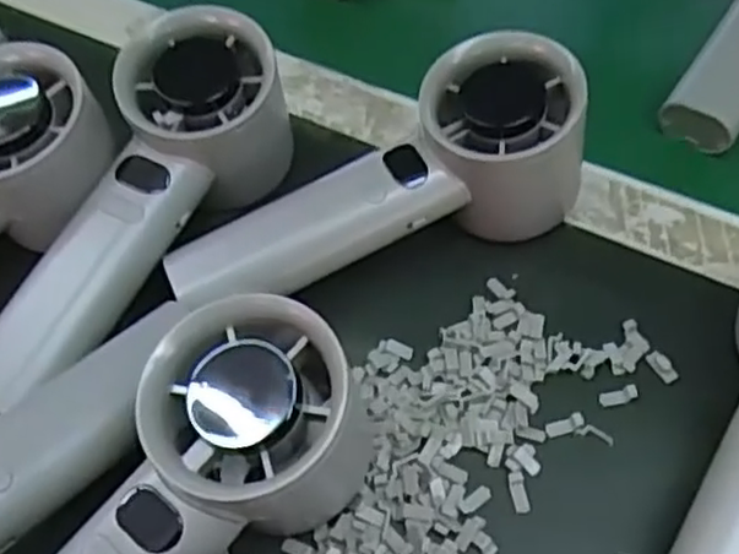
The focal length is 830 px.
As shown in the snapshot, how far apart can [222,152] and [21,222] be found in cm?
7.6

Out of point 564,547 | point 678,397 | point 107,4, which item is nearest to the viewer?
point 564,547

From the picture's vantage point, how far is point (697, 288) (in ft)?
1.010

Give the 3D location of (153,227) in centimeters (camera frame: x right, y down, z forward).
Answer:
(-7.5, -1.7, 29.4)

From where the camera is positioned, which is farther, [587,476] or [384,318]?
[384,318]

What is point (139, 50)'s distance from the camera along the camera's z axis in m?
0.301

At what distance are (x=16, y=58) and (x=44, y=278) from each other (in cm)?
7.8

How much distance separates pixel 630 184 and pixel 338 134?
0.410 feet

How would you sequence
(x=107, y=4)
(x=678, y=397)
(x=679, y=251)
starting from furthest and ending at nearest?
(x=107, y=4) → (x=679, y=251) → (x=678, y=397)

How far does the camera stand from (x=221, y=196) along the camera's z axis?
12.50 inches

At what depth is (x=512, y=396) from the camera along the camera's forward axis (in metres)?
0.281

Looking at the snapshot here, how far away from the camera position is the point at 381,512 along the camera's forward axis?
25.9 cm

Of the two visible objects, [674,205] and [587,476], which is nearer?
[587,476]

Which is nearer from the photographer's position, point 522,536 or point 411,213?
point 522,536

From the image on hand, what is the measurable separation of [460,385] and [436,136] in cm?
8.6

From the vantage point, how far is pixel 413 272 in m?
0.312

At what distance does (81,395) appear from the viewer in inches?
10.57

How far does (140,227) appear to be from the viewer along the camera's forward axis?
0.294m

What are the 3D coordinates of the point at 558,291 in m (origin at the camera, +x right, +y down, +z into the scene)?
(0.070, 0.005, 0.309)

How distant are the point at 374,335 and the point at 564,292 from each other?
7.3 cm

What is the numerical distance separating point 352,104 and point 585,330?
0.151 m

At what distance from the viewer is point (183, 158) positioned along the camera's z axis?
303mm

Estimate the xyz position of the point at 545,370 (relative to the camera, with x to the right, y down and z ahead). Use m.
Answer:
(0.061, 0.032, 0.287)
